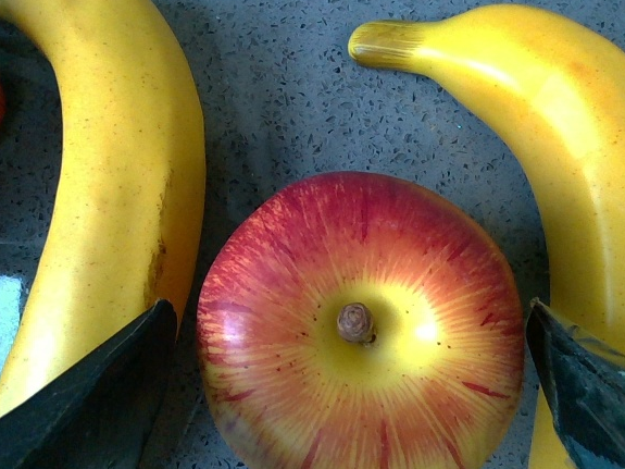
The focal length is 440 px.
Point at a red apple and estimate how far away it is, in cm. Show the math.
Pixel: (361, 323)
Edges: (198, 325), (522, 325)
Apparent size = 522 − 198 = 324 px
Actual size ≈ 6.3 cm
Distance from the camera = focal length × actual size ÷ apparent size = 440 × 6.3 ÷ 324 = 8.6 cm
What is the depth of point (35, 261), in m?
0.141
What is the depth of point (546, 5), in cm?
16.5
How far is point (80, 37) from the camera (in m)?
0.119
